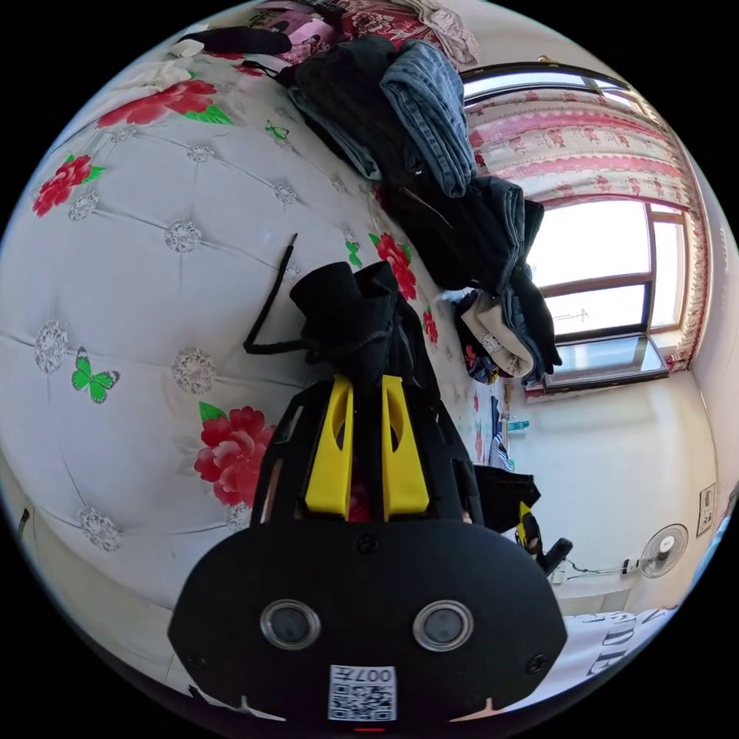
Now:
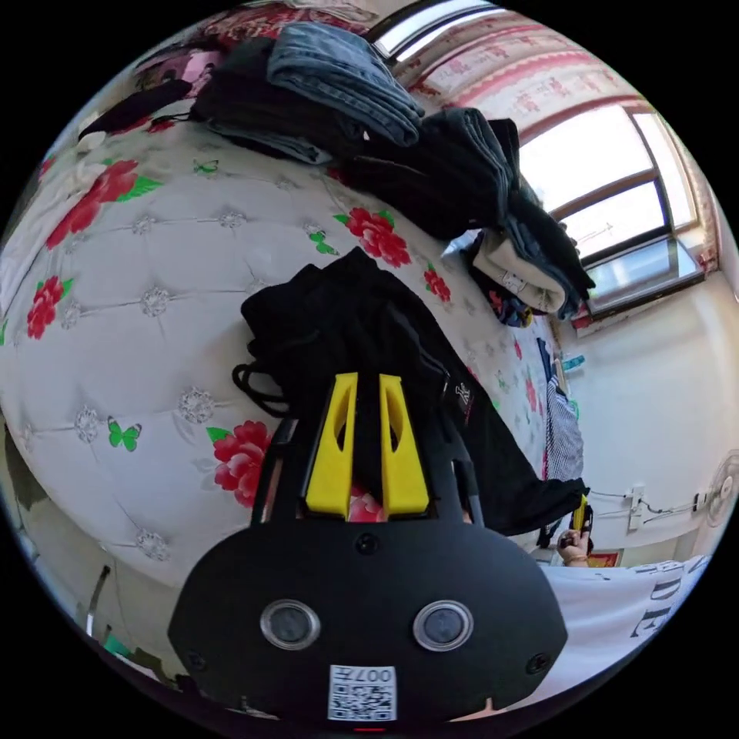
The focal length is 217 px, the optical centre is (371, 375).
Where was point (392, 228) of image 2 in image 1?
[409, 263]
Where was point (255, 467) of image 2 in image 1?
[243, 460]
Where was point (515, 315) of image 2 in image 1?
[483, 372]
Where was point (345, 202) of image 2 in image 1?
[379, 225]
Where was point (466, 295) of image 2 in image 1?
[448, 342]
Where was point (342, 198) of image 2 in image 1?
[378, 220]
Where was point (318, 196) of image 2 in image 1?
[360, 209]
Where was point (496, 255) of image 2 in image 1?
[484, 316]
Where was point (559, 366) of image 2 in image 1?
[504, 425]
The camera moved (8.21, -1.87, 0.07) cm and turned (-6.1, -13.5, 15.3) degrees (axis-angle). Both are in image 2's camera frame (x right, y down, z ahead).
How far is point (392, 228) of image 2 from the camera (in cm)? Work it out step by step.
In image 1: (409, 263)
Lens distortion: too large to triangulate
Depth ≈ 52.3 cm
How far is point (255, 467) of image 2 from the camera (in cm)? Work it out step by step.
In image 1: (243, 460)
Lens distortion: too large to triangulate
Depth ≈ 23.0 cm
